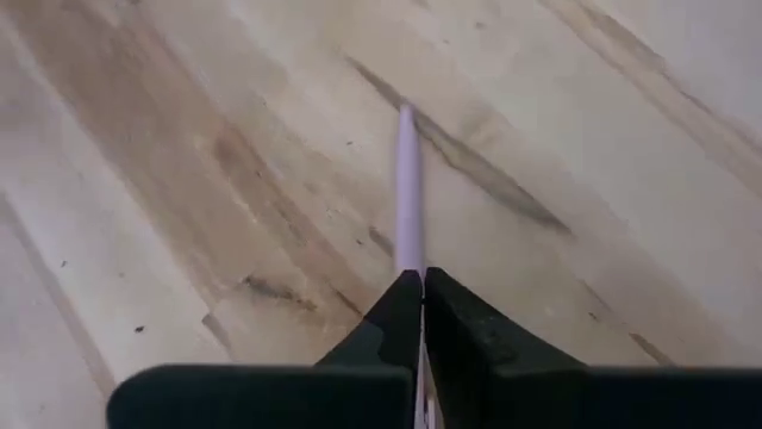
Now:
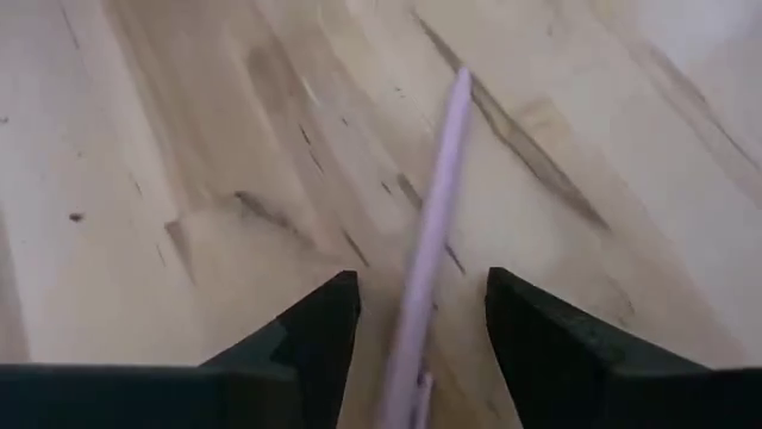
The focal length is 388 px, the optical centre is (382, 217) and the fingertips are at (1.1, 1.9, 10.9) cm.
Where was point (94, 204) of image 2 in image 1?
[147, 314]
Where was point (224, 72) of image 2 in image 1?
[200, 170]
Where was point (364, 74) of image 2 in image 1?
[316, 136]
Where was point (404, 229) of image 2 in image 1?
[383, 275]
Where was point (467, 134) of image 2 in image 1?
[420, 169]
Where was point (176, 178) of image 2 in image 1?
[197, 279]
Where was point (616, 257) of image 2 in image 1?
[584, 260]
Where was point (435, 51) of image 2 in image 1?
[374, 92]
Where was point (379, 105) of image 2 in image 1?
[335, 162]
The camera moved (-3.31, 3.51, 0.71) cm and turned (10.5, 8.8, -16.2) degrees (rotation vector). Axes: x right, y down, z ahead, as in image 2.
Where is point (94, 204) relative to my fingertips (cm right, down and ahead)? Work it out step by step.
In image 1: (147, 314)
Lens distortion: small
Corrected for the turn = (147, 314) rotated by (-10.5, -8.8, 16.2) degrees = (8, 317)
Disparity in y = 317 - 204 = 113 px
Pixels from centre = 317 - 217 = 100 px
Depth = (focal length × move down - pixels from centre × move ahead) / disparity = (388 × 3.51 - 100 × 0.71) / 113 = (1361.88 - 71) / 113 = 1290.88 / 113 = 11.4 cm
Right of the camera = (x - centre x) × depth / focal length = (94 - 382) × 11.4 / 388 = -8.5 cm
Down from the camera = (y - centre y) × depth / focal length = (204 - 217) × 11.4 / 388 = -0.4 cm
From the fingertips = (right, down, depth) - fingertips = (-8.5, -0.4, 11.4) - (1.1, 1.9, 10.9) = (-9.6, -2.3, 0.5) cm
Is that point where the fingertips would close? no
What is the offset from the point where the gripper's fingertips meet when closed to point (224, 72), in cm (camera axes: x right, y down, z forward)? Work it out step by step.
In image 1: (200, 170)
Lens distortion: small
Corrected for the turn = (200, 170) rotated by (-10.5, -8.8, 16.2) degrees = (138, 179)
Disparity in y = 179 - 72 = 107 px
Pixels from centre = 179 - 217 = -38 px
Depth = (focal length × move down - pixels from centre × move ahead) / disparity = (388 × 3.51 - (-38) × 0.71) / 107 = (1361.88 - (-26.98)) / 107 = 1388.86 / 107 = 13.0 cm
Right of the camera = (x - centre x) × depth / focal length = (224 - 382) × 13.0 / 388 = -5.3 cm
Down from the camera = (y - centre y) × depth / focal length = (72 - 217) × 13.0 / 388 = -4.9 cm
From the fingertips = (right, down, depth) - fingertips = (-5.3, -4.9, 13.0) - (1.1, 1.9, 10.9) = (-6.4, -6.8, 2.1) cm
Is that point where the fingertips would close? no
